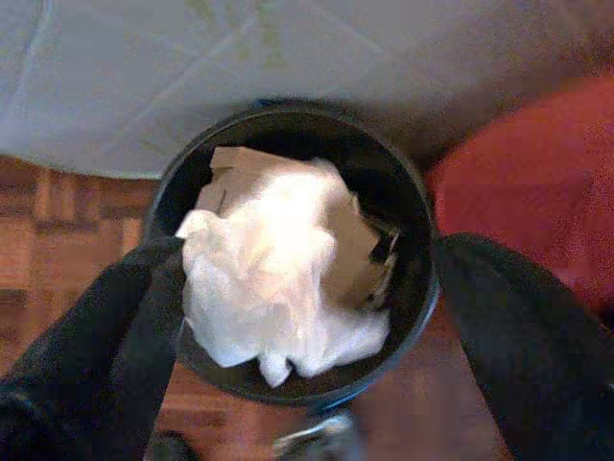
<question>The surface at (413, 54) further away than the surface at (327, 348)? Answer yes or no.</question>
<answer>no</answer>
<question>The surface at (192, 287) further away than the surface at (127, 62)? Answer yes or no.</question>
<answer>no</answer>
<question>The surface at (122, 50) further away than the surface at (275, 389)? Answer yes or no.</question>
<answer>no</answer>
